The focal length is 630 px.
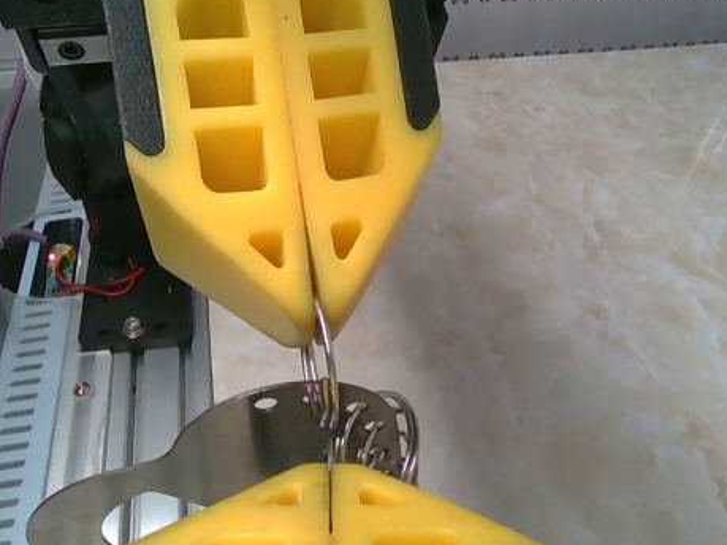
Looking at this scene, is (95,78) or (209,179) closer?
(209,179)

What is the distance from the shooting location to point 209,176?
99 millimetres

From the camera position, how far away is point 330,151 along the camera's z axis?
103 millimetres

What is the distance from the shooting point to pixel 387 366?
15.39 inches

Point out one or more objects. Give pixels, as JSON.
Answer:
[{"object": "keyring", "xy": [325, 346]}]

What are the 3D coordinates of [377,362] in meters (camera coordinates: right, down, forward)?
(0.009, 0.056, 0.393)

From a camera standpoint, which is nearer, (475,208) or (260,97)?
(260,97)

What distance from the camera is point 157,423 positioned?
1.163 ft

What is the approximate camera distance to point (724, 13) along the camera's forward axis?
0.80 m

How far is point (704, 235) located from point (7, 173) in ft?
1.87

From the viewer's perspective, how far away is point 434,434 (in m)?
0.36

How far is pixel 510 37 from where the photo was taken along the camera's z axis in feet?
2.48

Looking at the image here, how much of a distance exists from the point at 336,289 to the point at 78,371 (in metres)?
0.33

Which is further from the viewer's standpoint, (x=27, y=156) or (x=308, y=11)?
(x=27, y=156)

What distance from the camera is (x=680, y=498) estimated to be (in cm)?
34.2

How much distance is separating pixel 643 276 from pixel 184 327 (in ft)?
1.07

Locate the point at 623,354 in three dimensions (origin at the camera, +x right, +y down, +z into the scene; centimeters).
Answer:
(16.7, 5.2, 41.0)

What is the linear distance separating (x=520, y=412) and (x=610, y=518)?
0.07 m
